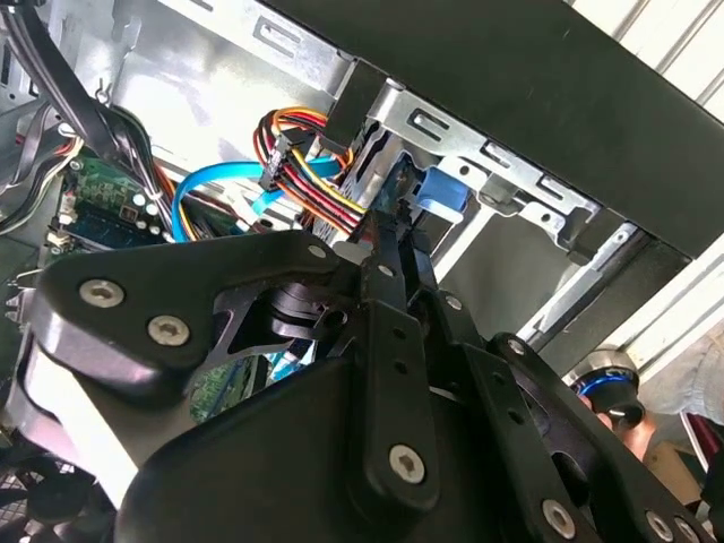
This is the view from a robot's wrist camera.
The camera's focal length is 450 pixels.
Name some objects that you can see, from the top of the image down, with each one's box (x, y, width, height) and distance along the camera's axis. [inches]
- black cable: [0, 5, 118, 157], 5.9 in
- black cable: [0, 103, 51, 90], 8.3 in
- black cable: [110, 106, 61, 124], 8.9 in
- multicolored wire bundle: [253, 107, 112, 127], 6.1 in
- multicolored wire bundle: [0, 137, 84, 99], 11.2 in
- blue cable: [172, 157, 169, 85], 8.3 in
- green circuit board: [77, 157, 64, 59], 11.7 in
- blue plastic latch: [416, 167, 52, 57], 5.9 in
- blue cable: [251, 190, 33, 26], 9.8 in
- green circuit board: [190, 357, 63, 66], 16.0 in

